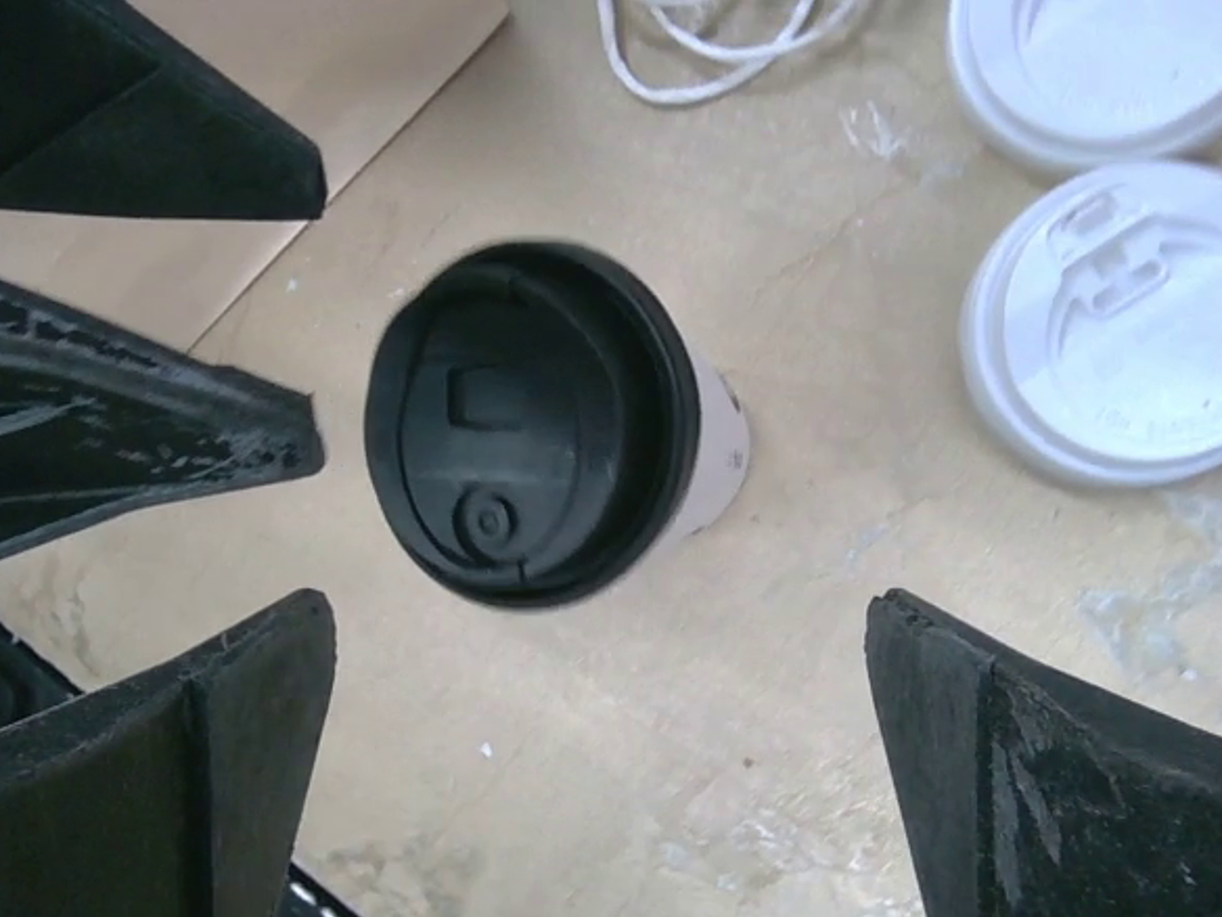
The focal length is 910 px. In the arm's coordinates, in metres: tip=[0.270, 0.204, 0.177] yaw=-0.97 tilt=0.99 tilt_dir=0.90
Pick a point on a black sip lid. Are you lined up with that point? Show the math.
Black sip lid: pixel (534, 382)
Where the gripper would land if it went straight down: (812, 570)
Gap right in the image ≈ -0.034 m
Gap up in the image ≈ 0.045 m
Image right, in the arm's axes = (cos(yaw), sin(yaw)) = (cos(-0.97), sin(-0.97)) = (0.565, -0.825)
Image up, in the arm's axes = (-sin(yaw), cos(yaw)) = (0.825, 0.565)
Move = gap right · image right + gap up · image up = -0.034 · (0.565, -0.825) + 0.045 · (0.825, 0.565) = (0.018, 0.053) m
Goal = tip + move = (0.270, 0.204) + (0.018, 0.053) = (0.288, 0.257) m
Length of the move = √(0.018² + 0.053²) = 0.056 m
Lined up (within 0.02 m)? 0.056 ≥ 0.02, so no
